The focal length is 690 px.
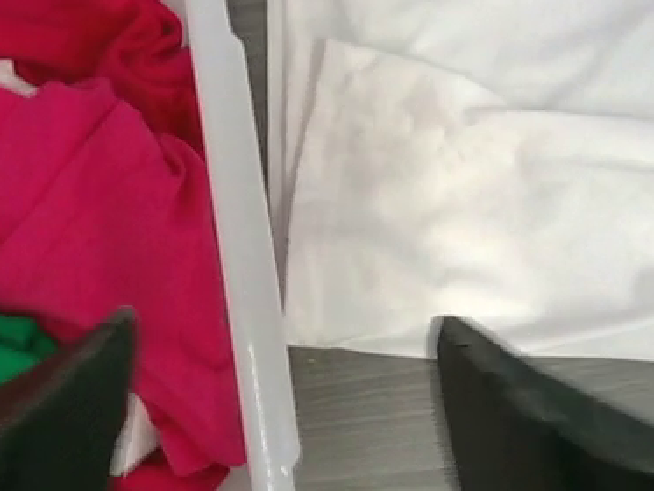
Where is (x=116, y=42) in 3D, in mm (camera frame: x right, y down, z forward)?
(-80, -77, 258)

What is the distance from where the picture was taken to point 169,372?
250 millimetres

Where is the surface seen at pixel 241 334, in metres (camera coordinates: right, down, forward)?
(-0.028, 0.028, 0.221)

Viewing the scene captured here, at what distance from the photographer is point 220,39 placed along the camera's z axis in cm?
22.2

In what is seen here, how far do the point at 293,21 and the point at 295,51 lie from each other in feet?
0.05

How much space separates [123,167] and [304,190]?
0.10 m

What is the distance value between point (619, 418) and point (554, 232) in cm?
22.7

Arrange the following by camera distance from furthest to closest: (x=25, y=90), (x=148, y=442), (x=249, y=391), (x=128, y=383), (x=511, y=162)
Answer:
(x=511, y=162), (x=148, y=442), (x=25, y=90), (x=249, y=391), (x=128, y=383)

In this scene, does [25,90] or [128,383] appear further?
[25,90]

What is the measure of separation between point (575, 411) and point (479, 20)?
0.833ft

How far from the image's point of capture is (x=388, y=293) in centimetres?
31.6

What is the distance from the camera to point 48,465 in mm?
92

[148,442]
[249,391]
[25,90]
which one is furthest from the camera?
[148,442]

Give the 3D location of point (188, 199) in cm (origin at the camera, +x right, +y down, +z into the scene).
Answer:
(-4.8, -1.6, 23.5)

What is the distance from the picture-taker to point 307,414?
32.4cm

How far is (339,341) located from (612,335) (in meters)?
0.12

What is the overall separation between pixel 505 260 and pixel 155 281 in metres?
0.16

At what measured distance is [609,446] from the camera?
78 millimetres

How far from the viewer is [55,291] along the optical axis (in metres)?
0.24

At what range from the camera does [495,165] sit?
0.31m

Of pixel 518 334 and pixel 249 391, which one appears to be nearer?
pixel 249 391

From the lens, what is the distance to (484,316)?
0.31 m

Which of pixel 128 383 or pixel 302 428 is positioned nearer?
pixel 128 383
